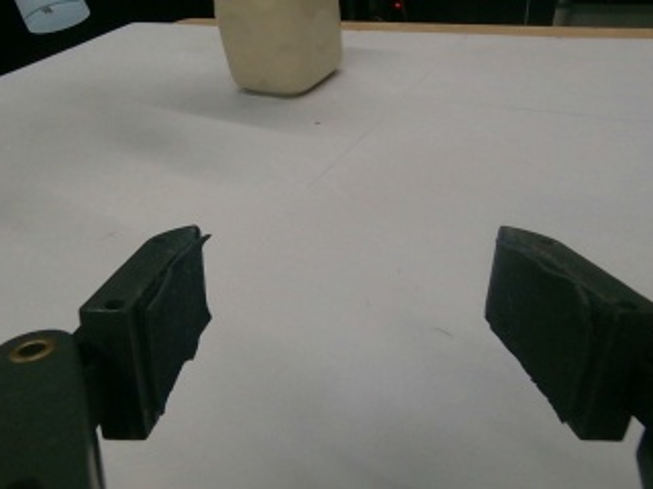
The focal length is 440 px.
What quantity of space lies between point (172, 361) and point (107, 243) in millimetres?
182

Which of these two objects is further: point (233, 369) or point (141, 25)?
point (141, 25)

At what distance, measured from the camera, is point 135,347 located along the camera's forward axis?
0.070 m

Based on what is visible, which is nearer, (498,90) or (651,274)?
(651,274)

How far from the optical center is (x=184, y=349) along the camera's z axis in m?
0.088

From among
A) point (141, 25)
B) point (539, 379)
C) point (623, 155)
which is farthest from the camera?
point (141, 25)

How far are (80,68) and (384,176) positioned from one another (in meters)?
0.443

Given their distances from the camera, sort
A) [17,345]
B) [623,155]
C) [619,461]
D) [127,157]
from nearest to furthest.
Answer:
[17,345] → [619,461] → [623,155] → [127,157]

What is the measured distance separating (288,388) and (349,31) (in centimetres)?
43.8

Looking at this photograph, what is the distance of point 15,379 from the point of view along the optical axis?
59 millimetres

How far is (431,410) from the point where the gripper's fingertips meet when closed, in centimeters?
6.5

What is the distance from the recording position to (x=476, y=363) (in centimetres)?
15.9

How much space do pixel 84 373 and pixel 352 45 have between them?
0.444m

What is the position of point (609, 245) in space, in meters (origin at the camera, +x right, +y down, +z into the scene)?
(0.121, 0.000, 0.194)

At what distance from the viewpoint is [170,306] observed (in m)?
0.081

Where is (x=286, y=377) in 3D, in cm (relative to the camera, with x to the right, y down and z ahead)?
(-1.5, 4.9, 16.2)

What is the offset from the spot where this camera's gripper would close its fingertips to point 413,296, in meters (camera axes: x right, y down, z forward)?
(0.031, 0.013, 0.073)

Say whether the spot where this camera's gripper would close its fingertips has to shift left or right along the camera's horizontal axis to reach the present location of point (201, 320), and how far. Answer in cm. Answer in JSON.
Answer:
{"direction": "left", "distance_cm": 3.3}

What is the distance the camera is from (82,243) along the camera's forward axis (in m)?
0.241

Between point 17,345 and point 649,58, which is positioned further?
point 649,58

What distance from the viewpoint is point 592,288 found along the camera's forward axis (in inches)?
2.98

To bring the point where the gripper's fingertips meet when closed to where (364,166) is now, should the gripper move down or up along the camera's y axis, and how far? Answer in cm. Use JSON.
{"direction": "up", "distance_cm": 5.6}

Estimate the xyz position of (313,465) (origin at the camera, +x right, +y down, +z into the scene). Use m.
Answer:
(-0.004, 0.069, 0.137)

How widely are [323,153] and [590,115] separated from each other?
0.168 metres

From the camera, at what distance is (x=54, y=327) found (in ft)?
0.637

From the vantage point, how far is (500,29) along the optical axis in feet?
1.563

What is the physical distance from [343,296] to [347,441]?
63 millimetres
